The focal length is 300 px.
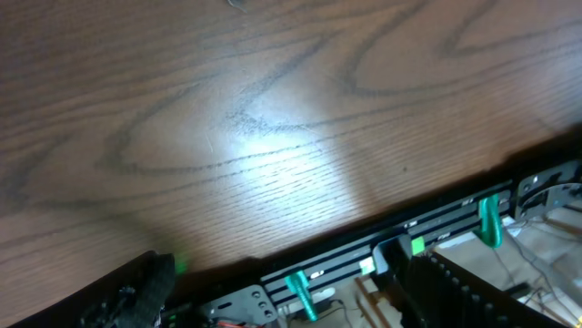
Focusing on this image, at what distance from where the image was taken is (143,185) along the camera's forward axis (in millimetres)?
263

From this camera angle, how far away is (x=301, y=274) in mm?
314

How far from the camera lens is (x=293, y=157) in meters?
0.280

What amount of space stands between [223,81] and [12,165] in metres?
0.180

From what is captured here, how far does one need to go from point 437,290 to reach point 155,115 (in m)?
0.228

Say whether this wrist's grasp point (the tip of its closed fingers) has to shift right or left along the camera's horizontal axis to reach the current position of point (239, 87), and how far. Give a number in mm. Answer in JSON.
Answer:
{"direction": "left", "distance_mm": 42}

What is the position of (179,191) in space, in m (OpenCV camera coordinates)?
(-0.105, 0.026, 0.274)

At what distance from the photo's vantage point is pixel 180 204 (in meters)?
0.280

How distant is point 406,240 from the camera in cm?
32.2

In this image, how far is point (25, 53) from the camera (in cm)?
19.9

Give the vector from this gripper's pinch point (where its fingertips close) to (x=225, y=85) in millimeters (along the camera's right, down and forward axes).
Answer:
(-54, -97, 141)

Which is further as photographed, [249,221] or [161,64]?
[249,221]

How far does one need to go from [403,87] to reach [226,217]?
209mm

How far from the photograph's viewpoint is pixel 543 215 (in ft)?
1.172

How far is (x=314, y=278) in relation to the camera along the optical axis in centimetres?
32.7

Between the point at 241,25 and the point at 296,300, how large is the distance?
28.2cm

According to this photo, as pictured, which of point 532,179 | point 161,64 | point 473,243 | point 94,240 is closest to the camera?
point 161,64

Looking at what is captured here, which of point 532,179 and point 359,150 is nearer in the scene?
point 359,150

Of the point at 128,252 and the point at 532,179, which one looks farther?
the point at 532,179

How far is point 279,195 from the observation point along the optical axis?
29.8cm

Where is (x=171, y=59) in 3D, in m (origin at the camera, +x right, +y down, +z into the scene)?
(-0.091, -0.078, 0.219)

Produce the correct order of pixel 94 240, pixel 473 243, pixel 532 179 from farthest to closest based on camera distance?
pixel 473 243
pixel 532 179
pixel 94 240

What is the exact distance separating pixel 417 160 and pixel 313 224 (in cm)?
13.1

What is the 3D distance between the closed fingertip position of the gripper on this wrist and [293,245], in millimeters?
245

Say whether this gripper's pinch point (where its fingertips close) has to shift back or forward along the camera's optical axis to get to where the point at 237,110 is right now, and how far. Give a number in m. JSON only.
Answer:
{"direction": "forward", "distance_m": 0.153}

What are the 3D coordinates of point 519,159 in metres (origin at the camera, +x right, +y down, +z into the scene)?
(0.266, -0.005, 0.343)

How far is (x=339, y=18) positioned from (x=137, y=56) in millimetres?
154
